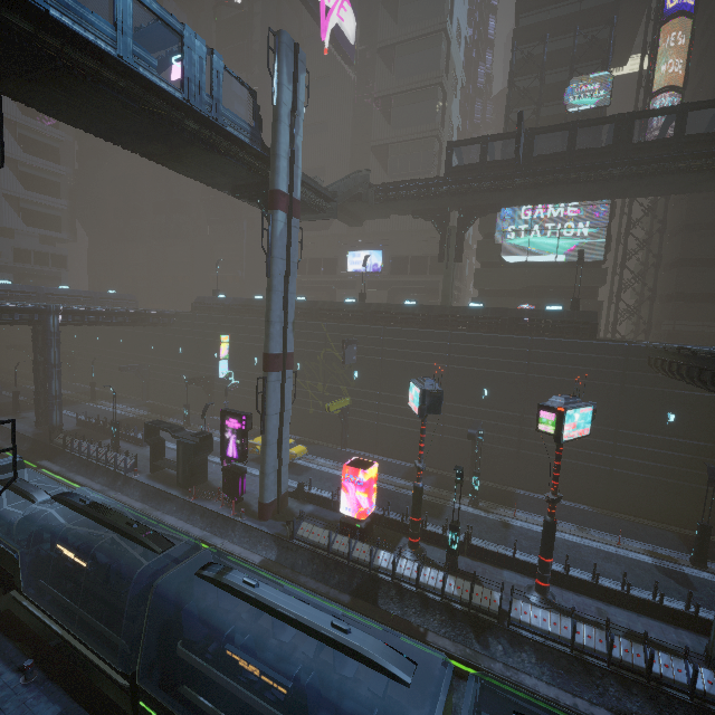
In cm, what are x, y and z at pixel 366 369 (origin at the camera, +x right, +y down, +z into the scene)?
(89, 110, 3341)

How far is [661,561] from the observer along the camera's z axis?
66.0 feet

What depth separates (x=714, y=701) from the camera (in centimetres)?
1229

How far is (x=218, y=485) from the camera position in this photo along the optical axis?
25.7m

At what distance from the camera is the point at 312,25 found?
5022cm

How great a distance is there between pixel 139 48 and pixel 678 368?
2814 centimetres

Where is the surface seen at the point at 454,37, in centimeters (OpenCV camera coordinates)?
(1231, -4076, 4553)

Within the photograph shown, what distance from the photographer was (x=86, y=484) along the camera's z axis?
2541 cm

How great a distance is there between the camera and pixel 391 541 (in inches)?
803

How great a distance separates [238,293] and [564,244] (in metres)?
46.7

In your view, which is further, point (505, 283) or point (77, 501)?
point (505, 283)

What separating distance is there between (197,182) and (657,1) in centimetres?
6238

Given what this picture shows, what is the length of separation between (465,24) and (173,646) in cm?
7046

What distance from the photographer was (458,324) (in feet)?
97.6

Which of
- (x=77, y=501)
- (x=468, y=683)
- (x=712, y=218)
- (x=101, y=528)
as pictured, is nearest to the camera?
(x=468, y=683)

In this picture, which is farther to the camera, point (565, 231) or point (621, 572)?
point (565, 231)

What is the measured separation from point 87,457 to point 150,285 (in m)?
49.7

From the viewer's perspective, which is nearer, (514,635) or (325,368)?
(514,635)

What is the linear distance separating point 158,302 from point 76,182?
3121cm

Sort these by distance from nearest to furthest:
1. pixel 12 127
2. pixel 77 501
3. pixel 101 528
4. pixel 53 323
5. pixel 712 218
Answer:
pixel 77 501, pixel 101 528, pixel 712 218, pixel 53 323, pixel 12 127

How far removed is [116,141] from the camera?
17078 mm

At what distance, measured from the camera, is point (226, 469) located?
23.4 metres

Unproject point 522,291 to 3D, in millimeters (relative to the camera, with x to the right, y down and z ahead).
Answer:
(17444, -7037, 37844)
